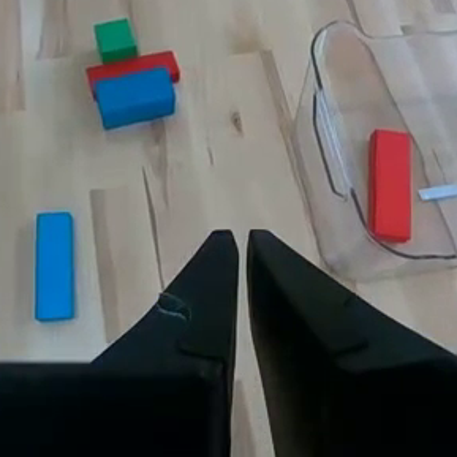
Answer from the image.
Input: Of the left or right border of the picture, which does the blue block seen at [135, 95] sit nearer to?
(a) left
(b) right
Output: (a)
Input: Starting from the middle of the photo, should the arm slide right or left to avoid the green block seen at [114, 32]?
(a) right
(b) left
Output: (a)
